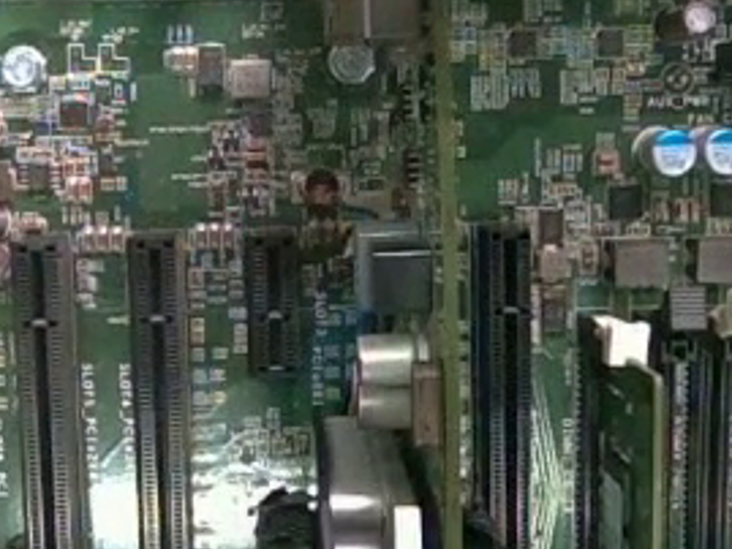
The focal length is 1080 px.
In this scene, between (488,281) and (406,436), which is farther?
(488,281)

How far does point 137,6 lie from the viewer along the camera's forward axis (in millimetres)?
185

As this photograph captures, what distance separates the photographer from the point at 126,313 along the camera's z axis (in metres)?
0.192

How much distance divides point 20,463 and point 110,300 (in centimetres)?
3.4

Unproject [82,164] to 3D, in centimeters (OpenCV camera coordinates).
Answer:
(-5.0, -2.0, 18.8)

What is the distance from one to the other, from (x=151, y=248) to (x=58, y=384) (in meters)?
0.030

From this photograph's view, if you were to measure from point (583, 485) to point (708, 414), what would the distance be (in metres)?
0.026

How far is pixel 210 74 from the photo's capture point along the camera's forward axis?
0.616ft

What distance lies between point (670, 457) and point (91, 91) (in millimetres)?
125

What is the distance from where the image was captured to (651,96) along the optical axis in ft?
0.637

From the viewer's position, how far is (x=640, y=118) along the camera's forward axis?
19.5 centimetres

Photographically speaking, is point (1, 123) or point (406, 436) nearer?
point (406, 436)

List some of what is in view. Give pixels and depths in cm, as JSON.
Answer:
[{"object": "gpu", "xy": [382, 438], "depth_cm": 13.9}, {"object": "motherboard", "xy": [151, 354], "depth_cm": 19.2}]

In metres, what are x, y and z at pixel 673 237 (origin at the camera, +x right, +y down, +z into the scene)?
(0.056, -0.007, 0.198)

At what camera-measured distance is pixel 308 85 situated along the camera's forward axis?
189 millimetres

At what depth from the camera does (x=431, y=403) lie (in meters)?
0.134

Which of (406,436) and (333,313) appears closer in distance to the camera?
(406,436)

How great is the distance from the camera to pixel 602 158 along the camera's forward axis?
0.194 metres
